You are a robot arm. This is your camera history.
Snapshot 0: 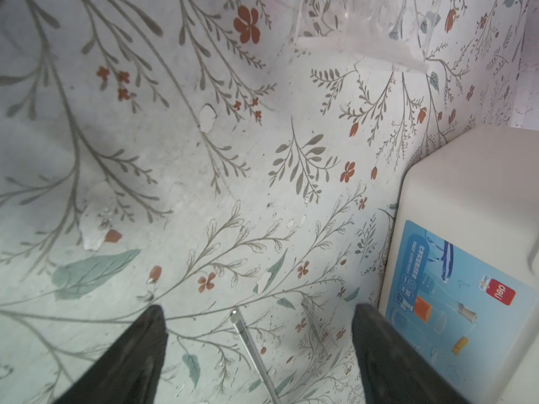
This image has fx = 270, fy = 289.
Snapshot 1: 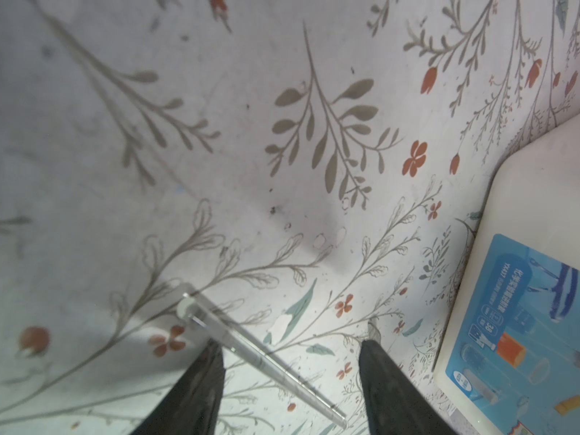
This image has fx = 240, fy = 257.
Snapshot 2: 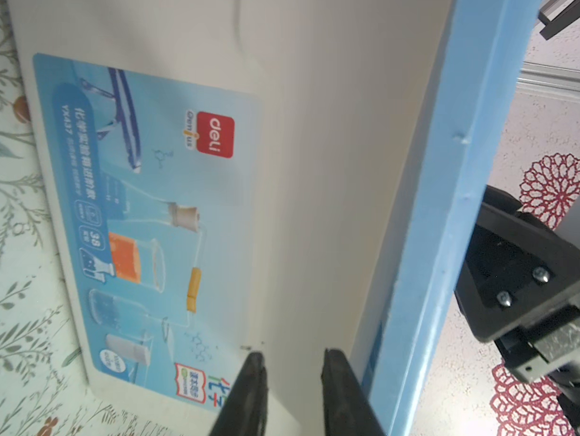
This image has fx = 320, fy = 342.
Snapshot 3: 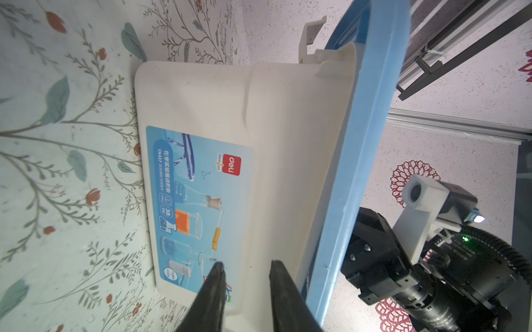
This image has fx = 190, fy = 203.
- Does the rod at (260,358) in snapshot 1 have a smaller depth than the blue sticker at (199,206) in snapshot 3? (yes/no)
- yes
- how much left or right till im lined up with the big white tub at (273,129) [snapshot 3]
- right: 0.7 inches
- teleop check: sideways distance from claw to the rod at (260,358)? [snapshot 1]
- left: 0.6 inches
